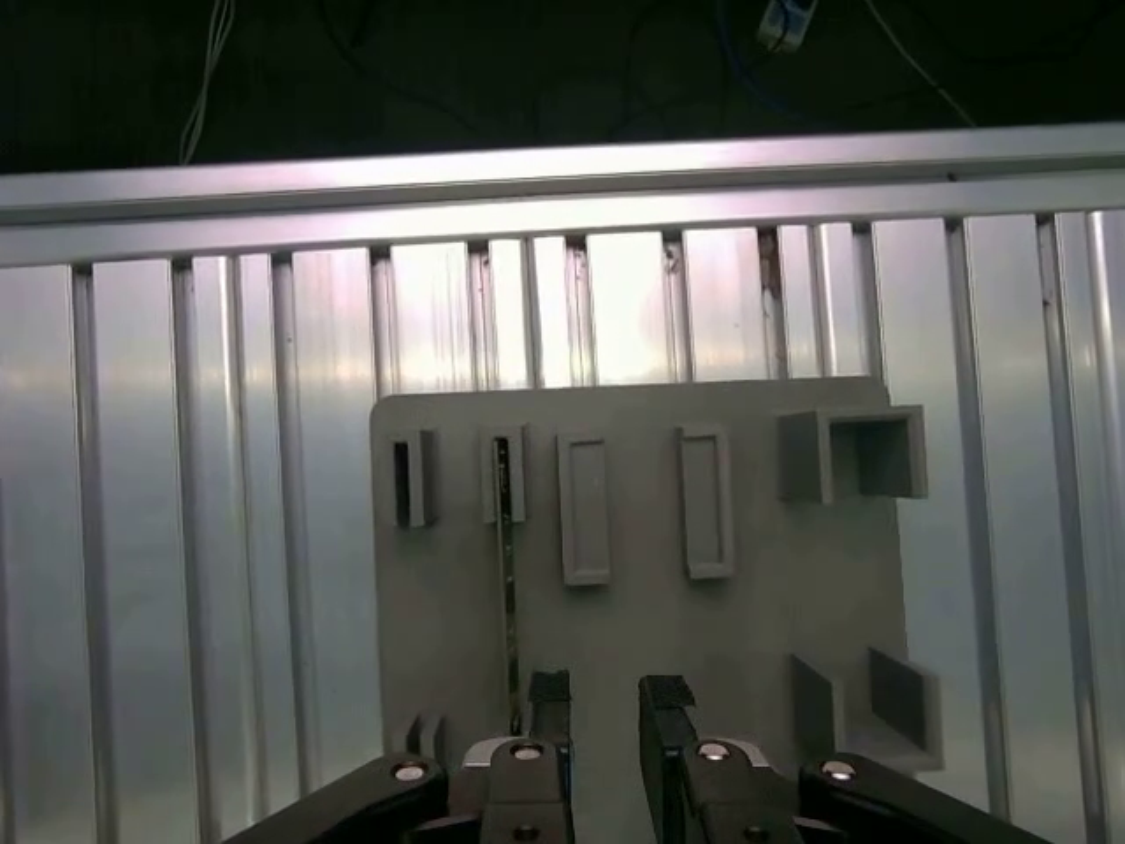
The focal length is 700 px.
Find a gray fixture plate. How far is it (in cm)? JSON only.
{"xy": [811, 589], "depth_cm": 27.4}
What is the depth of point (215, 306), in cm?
28.0
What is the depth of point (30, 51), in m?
1.087
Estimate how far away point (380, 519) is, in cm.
27.2
